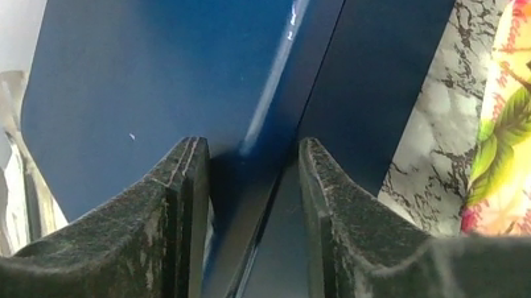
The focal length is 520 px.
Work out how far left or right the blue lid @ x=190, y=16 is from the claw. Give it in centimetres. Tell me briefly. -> About 2.2 cm left, I think.
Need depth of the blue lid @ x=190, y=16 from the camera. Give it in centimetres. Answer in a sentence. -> It's 16.8 cm away.
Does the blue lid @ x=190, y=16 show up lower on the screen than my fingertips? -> No.
